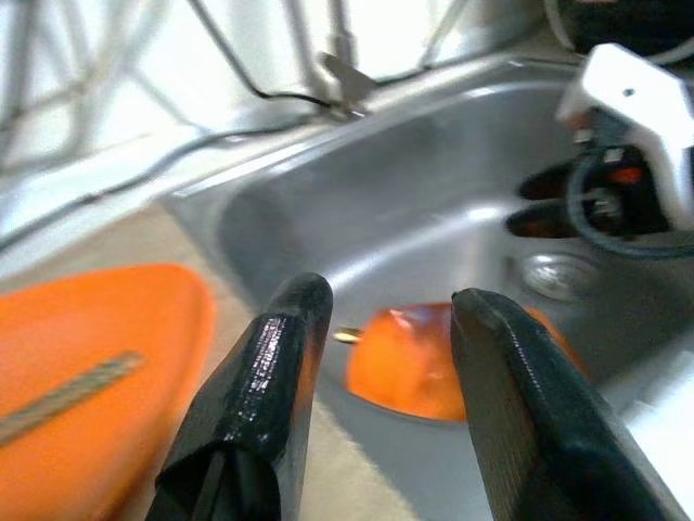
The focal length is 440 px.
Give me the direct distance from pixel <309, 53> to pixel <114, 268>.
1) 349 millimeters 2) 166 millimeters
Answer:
1
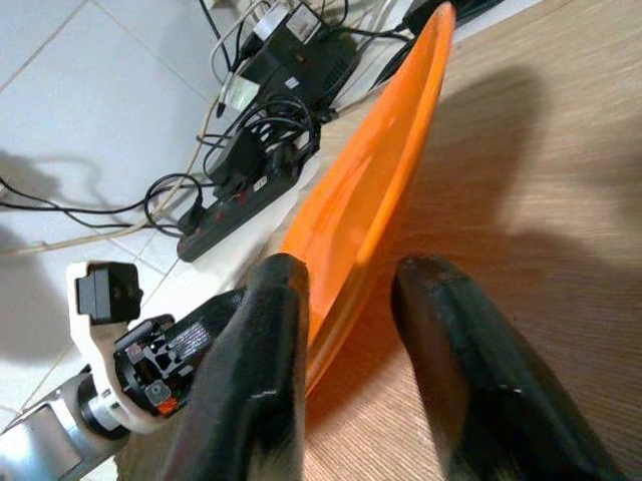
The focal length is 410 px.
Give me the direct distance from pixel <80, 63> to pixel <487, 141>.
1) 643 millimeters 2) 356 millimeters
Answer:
1
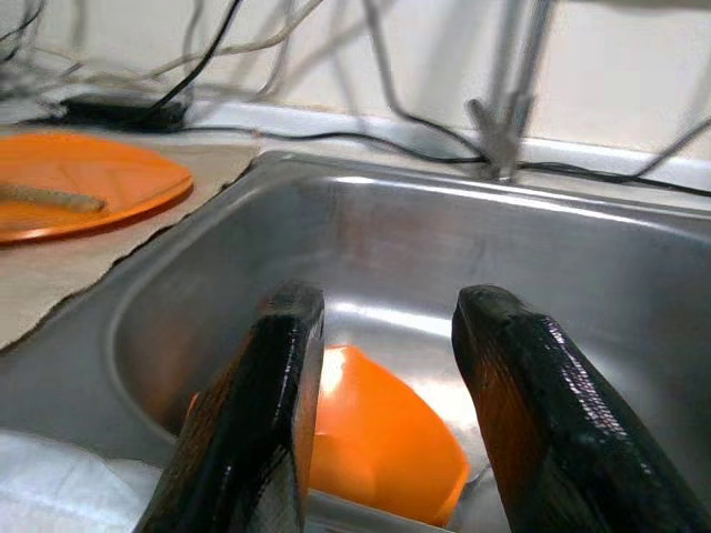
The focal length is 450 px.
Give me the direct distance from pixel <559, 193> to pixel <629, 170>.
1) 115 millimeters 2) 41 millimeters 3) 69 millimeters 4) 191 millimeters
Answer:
1
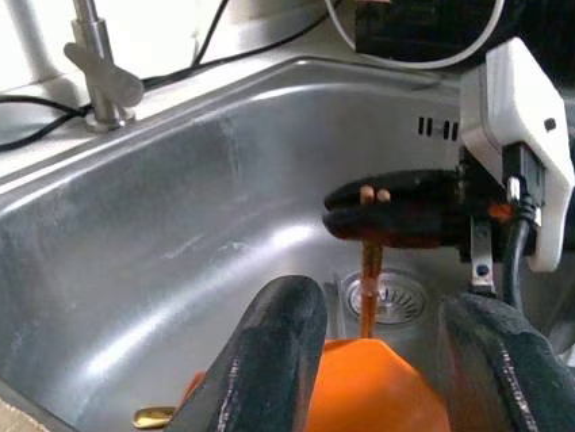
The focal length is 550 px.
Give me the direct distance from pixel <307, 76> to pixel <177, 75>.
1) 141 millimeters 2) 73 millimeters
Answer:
1
